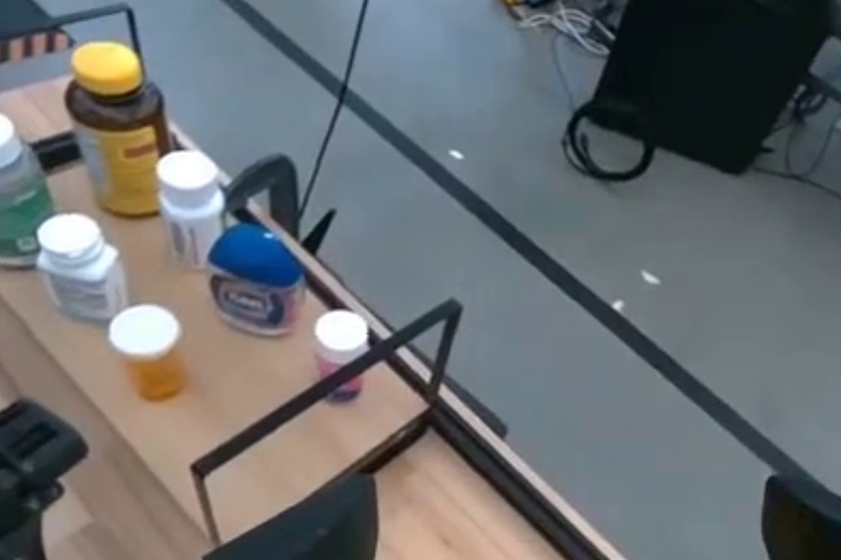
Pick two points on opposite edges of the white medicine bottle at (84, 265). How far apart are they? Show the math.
Actual size ≈ 5.7 cm
Opposite edges: (45, 286), (114, 251)
Size in pixels = √((114 - 45)² + (286 - 251)²) = 77 px
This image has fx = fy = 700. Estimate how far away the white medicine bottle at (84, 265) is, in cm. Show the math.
Depth = focal length × actual size / size in pixels = 700 × 5.7 / 77 = 51.8 cm
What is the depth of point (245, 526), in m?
0.50
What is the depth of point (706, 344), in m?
2.00
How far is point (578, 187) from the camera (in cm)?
227.4
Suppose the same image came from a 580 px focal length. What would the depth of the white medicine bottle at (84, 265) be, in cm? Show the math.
Depth = focal length × actual size / size in pixels = 580 × 5.7 / 77 = 42.9 cm
